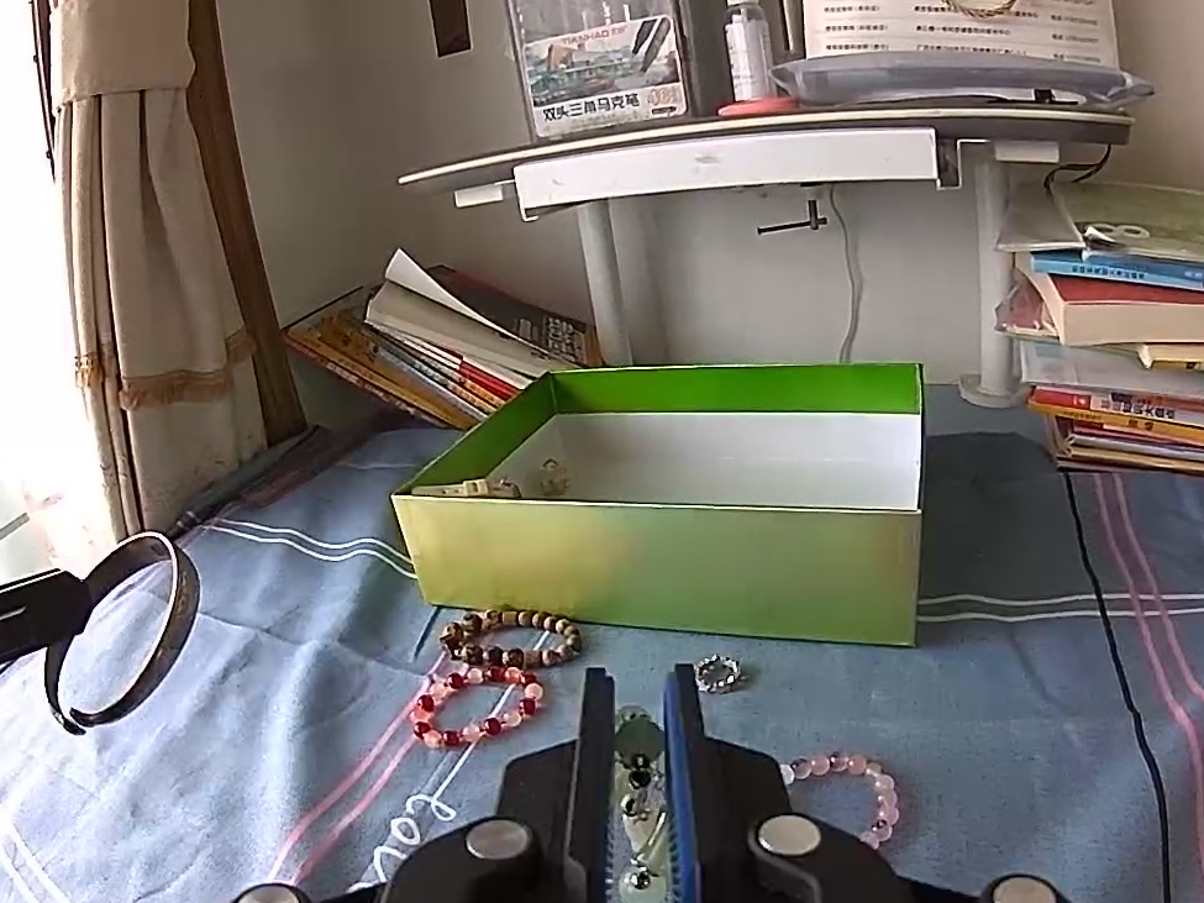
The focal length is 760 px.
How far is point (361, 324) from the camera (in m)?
0.681
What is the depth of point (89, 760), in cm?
32.6
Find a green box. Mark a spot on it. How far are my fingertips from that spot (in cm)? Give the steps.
Where the fingertips would meet: pixel (649, 706), depth ≈ 12.9 cm
Green box: pixel (774, 533), depth ≈ 33.5 cm
Ahead = object depth − fingertip depth = 33.5 − 12.9 = 20.6 cm
Right of the fingertips ≈ 5.7 cm
Down from the fingertips ≈ -2.1 cm
Total distance = √(ahead² + right² + down²) = √(20.6² + 5.7² + (-2.1)²) = 21.5 cm
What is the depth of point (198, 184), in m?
0.525
